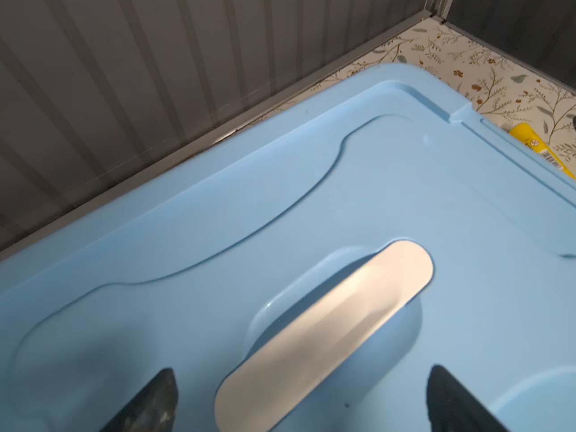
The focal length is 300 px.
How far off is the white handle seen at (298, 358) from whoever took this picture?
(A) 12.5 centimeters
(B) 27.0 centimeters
A
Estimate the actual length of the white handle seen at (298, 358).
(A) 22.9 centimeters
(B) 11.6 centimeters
B
